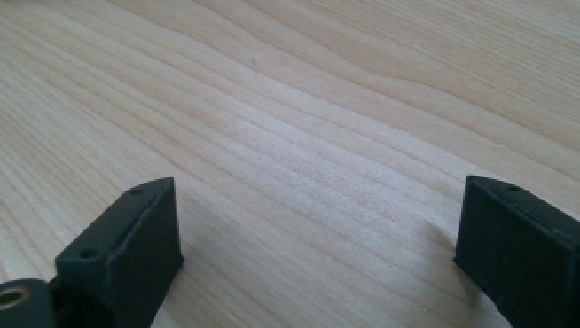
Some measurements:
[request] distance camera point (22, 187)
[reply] About 116 mm.
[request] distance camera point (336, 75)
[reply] About 141 mm.
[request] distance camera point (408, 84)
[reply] About 139 mm.
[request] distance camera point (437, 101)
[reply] About 135 mm.
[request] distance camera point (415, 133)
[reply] About 128 mm.
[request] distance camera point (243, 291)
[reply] About 101 mm.
